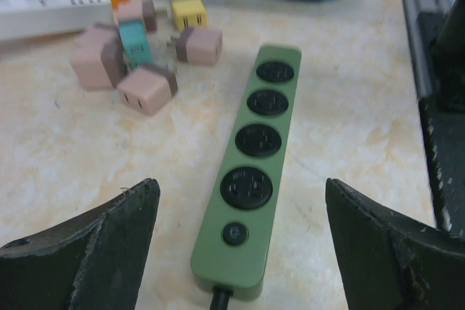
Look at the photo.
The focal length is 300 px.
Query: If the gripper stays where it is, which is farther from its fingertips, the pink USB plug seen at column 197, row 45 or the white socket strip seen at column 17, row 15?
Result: the white socket strip
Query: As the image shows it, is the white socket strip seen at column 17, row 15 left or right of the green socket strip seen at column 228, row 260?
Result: left
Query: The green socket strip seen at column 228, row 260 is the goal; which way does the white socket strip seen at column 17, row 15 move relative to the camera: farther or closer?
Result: closer
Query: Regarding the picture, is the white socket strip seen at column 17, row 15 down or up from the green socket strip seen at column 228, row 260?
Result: up
